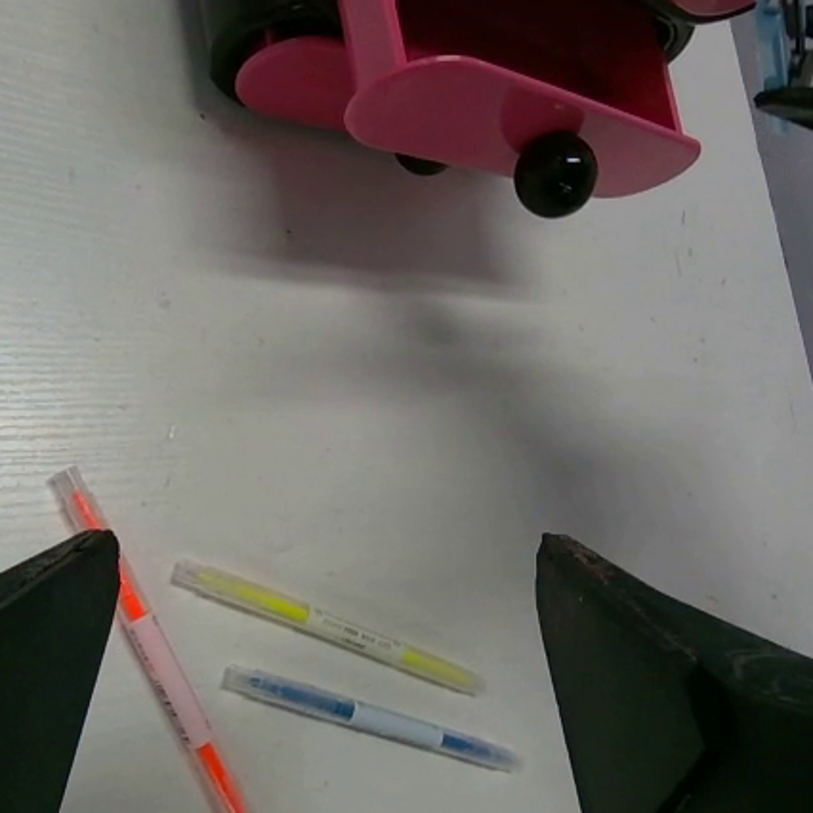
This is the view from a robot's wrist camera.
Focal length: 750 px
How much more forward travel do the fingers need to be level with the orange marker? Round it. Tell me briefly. 3 centimetres forward.
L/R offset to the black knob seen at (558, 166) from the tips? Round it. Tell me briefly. About 8 centimetres to the right.
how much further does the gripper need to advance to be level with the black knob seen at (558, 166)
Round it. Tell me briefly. 17 centimetres ahead.
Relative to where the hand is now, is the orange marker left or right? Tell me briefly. It's left for the orange marker.
